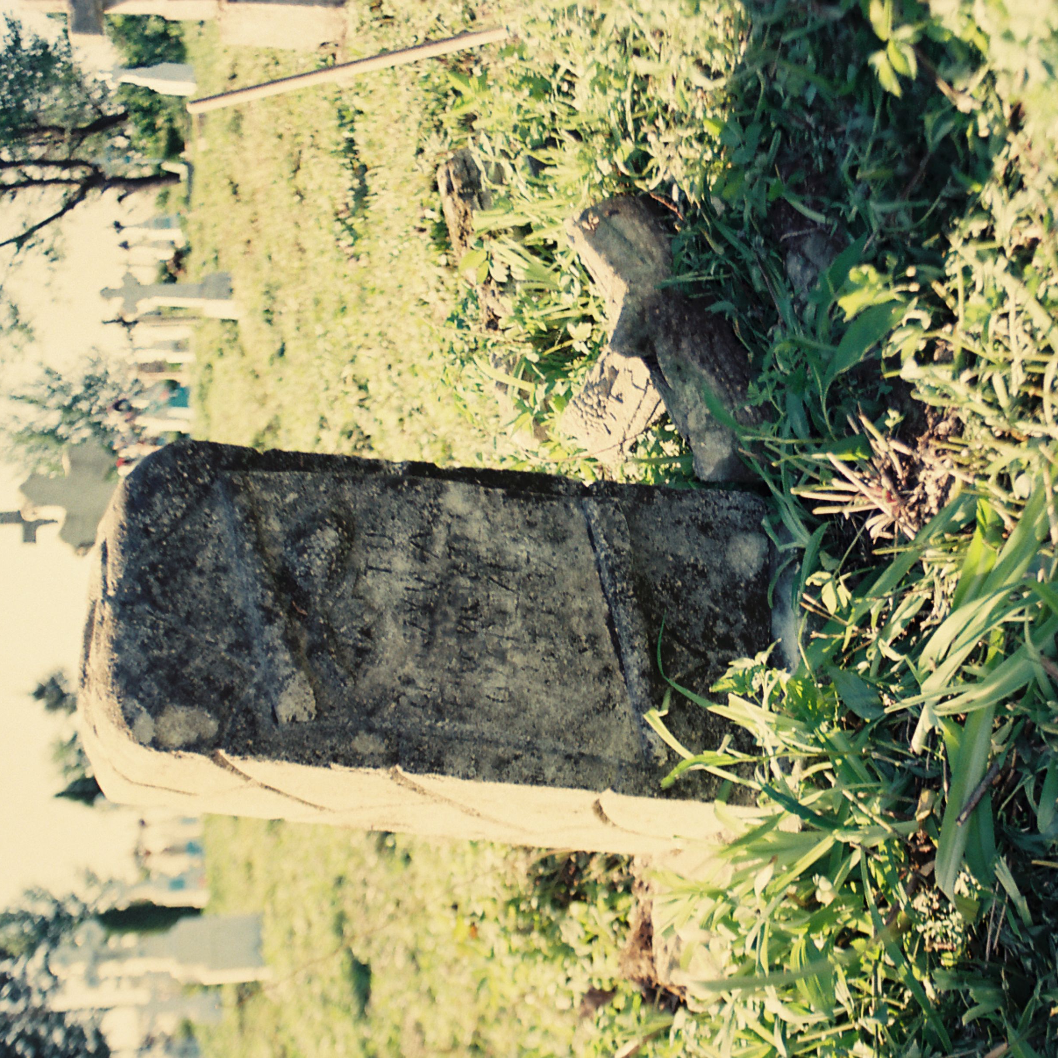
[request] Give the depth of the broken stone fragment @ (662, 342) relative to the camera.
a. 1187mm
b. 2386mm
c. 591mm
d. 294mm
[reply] a
